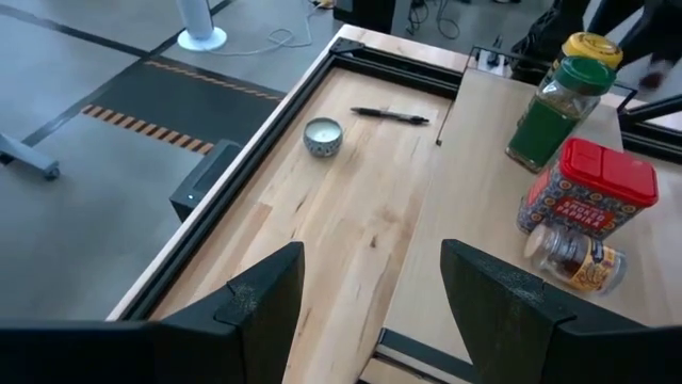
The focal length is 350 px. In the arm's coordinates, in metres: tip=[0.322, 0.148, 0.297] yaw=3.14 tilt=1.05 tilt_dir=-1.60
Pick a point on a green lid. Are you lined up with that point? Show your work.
Green lid: pixel (583, 74)
Spot straight below the gripper: below the picture
Offset right in the picture ≈ 0.200 m
Offset up in the picture ≈ 0.213 m
Picture right, in the arm's axes = (cos(yaw), sin(yaw)) = (cos(3.14), sin(3.14)) = (-1.000, 0.002)
Picture up, in the arm's axes = (-sin(yaw), cos(yaw)) = (-0.002, -1.000)
Move = offset right × picture right + offset up × picture up = 0.200 × (-1.000, 0.002) + 0.213 × (-0.002, -1.000) = (-0.200, -0.213) m
New position = tip + move = (0.322, 0.148) + (-0.200, -0.213) = (0.122, -0.065) m
Distance to move = √((-0.200)² + (-0.213)²) = 0.292 m
Lined up (within 0.02 m)? 0.292 ≥ 0.02, so no
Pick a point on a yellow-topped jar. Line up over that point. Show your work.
Yellow-topped jar: pixel (586, 44)
Spot straight below the gripper: below the picture
Offset right in the picture ≈ 0.225 m
Offset up in the picture ≈ 0.263 m
Picture right, in the arm's axes = (cos(yaw), sin(yaw)) = (cos(3.14), sin(3.14)) = (-1.000, 0.002)
Picture up, in the arm's axes = (-sin(yaw), cos(yaw)) = (-0.002, -1.000)
Move = offset right × picture right + offset up × picture up = 0.225 × (-1.000, 0.002) + 0.263 × (-0.002, -1.000) = (-0.226, -0.263) m
New position = tip + move = (0.322, 0.148) + (-0.226, -0.263) = (0.096, -0.115) m
Distance to move = √((-0.226)² + (-0.263)²) = 0.347 m
Already lined up (within 0.02 m)? 0.347 ≥ 0.02, so no
